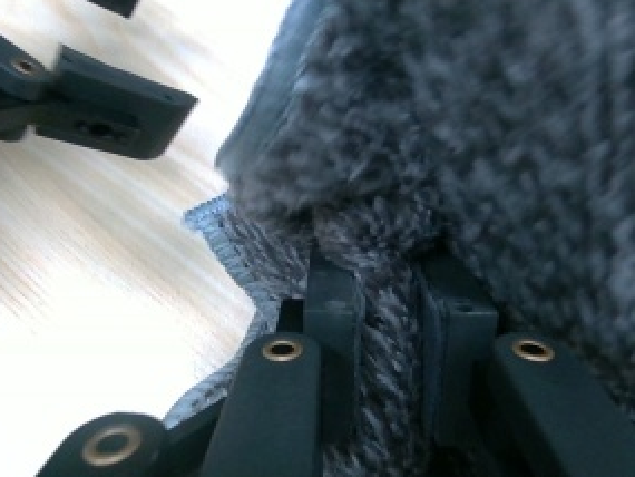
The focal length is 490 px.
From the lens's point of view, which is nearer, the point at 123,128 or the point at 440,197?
the point at 440,197

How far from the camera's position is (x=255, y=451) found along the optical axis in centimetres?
5.2

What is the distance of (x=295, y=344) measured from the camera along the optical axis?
0.072 metres

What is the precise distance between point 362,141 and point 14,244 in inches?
6.08

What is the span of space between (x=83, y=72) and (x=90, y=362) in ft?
0.302

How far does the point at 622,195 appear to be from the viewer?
0.217 ft

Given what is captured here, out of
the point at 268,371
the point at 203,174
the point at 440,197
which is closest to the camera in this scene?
the point at 268,371

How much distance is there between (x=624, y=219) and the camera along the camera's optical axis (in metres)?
0.067

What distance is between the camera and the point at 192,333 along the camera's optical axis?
165 mm

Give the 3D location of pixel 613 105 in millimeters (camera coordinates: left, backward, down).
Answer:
(-40, -64, -18)

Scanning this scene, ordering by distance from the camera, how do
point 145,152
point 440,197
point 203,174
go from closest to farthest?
1. point 440,197
2. point 145,152
3. point 203,174

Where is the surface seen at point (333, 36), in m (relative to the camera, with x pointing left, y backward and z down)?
(-0.003, -0.077, -0.032)

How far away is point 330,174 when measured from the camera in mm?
85

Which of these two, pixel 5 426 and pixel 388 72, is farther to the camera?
pixel 5 426

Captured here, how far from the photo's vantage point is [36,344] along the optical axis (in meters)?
0.164

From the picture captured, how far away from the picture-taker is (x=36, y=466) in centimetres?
14.8

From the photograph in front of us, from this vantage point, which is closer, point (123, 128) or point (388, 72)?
point (388, 72)

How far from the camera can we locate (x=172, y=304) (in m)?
0.169

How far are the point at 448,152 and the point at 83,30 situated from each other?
0.210 meters

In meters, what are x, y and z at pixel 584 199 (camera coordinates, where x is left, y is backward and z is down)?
(-0.039, -0.069, -0.006)

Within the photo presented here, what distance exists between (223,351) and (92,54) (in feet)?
0.492

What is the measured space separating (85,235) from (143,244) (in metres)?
0.022

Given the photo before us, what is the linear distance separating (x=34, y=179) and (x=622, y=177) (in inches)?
7.84
